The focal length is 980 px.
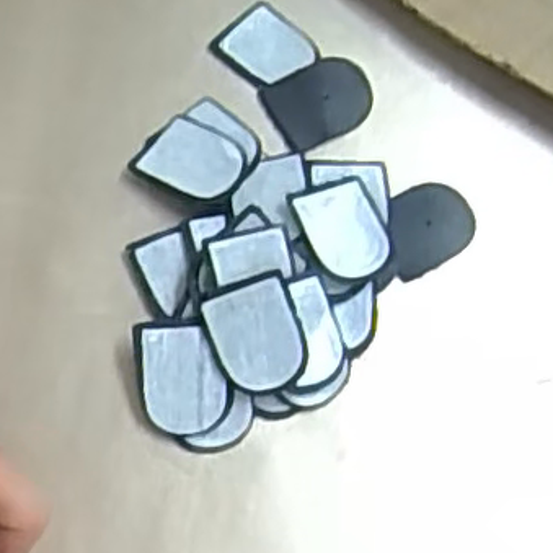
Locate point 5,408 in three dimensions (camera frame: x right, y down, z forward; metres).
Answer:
(-0.079, 0.039, 0.290)

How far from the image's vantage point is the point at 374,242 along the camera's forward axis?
303mm

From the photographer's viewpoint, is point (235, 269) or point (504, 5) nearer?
point (235, 269)

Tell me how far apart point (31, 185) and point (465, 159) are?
144mm

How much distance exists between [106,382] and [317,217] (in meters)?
0.081

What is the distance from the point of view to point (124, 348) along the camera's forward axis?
297 millimetres

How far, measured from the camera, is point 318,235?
30.2 centimetres

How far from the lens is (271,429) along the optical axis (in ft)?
0.957

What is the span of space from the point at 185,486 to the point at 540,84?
0.576 ft

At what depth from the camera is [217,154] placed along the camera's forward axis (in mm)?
313

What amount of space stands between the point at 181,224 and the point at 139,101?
0.048 meters

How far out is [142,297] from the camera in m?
0.302

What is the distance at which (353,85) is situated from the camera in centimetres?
33.5

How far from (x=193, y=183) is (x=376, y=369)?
0.081 meters

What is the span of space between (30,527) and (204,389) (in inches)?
2.42

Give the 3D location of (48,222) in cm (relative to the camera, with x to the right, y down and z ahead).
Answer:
(-7.2, -1.7, 31.1)

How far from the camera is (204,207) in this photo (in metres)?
0.309

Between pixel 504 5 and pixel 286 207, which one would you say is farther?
pixel 504 5

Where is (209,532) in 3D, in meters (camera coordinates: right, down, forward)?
(-0.019, 0.072, 0.279)

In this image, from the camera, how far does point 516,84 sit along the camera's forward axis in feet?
1.094
